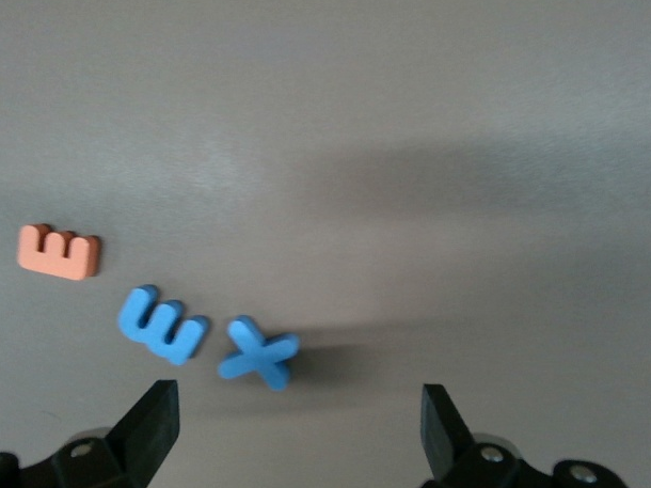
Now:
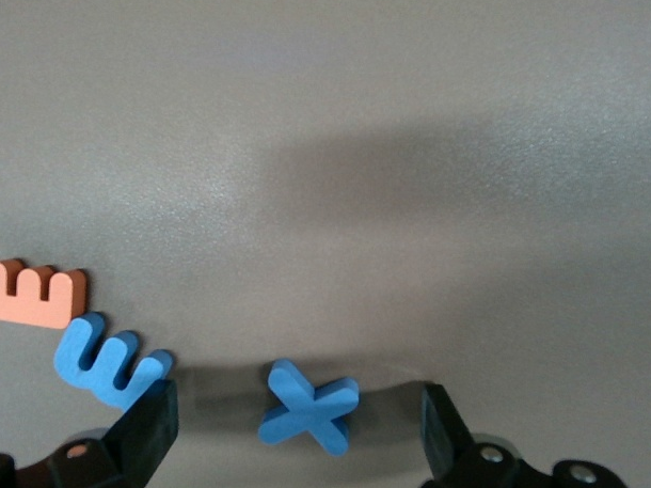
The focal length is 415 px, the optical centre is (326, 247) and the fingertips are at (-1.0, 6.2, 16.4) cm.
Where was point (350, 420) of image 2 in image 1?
[291, 364]
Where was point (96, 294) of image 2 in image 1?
[104, 255]
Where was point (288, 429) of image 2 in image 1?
[241, 368]
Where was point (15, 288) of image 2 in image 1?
[43, 247]
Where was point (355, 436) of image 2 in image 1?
[294, 378]
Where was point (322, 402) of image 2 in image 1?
[268, 349]
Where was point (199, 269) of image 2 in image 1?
[184, 241]
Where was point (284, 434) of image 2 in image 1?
[238, 371]
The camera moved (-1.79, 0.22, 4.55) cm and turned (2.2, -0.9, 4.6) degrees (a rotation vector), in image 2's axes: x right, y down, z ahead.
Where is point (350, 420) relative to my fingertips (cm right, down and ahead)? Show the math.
Same point in image 1: (291, 364)
Lens distortion: small
Without the rotation = (291, 364) rotated by (-2.2, 0.9, -4.6) degrees = (307, 383)
Disparity in x = 307 - 350 = -43 px
Pixels from centre = 307 - 326 = -19 px
Depth = (focal length * move right - pixels from centre * move ahead) / disparity = (415 * (-1.79) - (-19) * 4.55) / (-43) = (-742.85 - (-86.45)) / (-43) = -656.4 / (-43) = 15.3 cm
Right of the camera = (x - centre x) * depth / focal length = (350 - 326) * 15.3 / 415 = 0.9 cm
Down from the camera = (y - centre y) * depth / focal length = (420 - 247) * 15.3 / 415 = 6.4 cm
From the fingertips = (right, down, depth) - fingertips = (0.9, 6.4, 15.3) - (-1.0, 6.2, 16.4) = (1.9, 0.2, -1.1) cm
Would the fingertips close on that exact spot? yes
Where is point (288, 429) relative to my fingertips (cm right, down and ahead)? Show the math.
Same point in image 1: (241, 368)
Lens distortion: small
Without the rotation = (241, 368) rotated by (-2.2, 0.9, -4.6) degrees = (257, 391)
Disparity in y = 391 - 429 = -38 px
Pixels from centre = 391 - 247 = 144 px
Depth = (focal length * move down - pixels from centre * move ahead) / disparity = (415 * 0.22 - 144 * 4.55) / (-38) = (91.3 - 655.2) / (-38) = -563.9 / (-38) = 14.8 cm
Right of the camera = (x - centre x) * depth / focal length = (288 - 326) * 14.8 / 415 = -1.4 cm
Down from the camera = (y - centre y) * depth / focal length = (429 - 247) * 14.8 / 415 = 6.5 cm
From the fingertips = (right, down, depth) - fingertips = (-1.4, 6.5, 14.8) - (-1.0, 6.2, 16.4) = (-0.4, 0.3, -1.6) cm
Would the fingertips close on that exact spot? yes
